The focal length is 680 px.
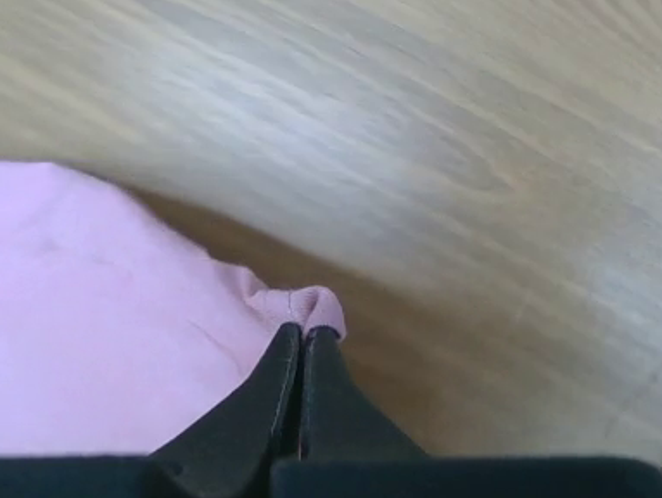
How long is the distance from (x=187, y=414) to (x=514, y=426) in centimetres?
12.3

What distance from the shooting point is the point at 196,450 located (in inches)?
3.22

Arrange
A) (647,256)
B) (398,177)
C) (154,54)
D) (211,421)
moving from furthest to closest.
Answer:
(154,54), (398,177), (647,256), (211,421)

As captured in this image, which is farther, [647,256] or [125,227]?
[125,227]

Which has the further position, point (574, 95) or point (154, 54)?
point (154, 54)

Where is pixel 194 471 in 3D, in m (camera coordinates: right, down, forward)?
(-0.015, 0.024, 0.073)

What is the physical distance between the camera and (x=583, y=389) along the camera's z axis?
0.225 metres

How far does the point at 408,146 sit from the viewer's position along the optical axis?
9.40 inches

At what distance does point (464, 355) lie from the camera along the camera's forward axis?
23.6 centimetres

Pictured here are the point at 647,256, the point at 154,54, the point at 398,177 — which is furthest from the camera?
the point at 154,54

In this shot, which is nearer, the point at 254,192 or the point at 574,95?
the point at 574,95

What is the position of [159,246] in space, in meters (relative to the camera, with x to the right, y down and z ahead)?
(-0.067, -0.001, 0.266)

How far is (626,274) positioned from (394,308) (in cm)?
7.8

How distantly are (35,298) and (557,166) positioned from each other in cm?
20.9

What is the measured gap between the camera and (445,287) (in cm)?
23.7

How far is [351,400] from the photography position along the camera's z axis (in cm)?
10.0

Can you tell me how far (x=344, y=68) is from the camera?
0.244m

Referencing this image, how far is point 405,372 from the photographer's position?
242 mm

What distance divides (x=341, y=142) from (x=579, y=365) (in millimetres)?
112

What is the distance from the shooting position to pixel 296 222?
0.251 meters

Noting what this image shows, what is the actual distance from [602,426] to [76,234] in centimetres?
21.1

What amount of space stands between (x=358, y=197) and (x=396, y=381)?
0.067 meters

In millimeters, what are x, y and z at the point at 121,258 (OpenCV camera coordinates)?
(-84, 4, 272)
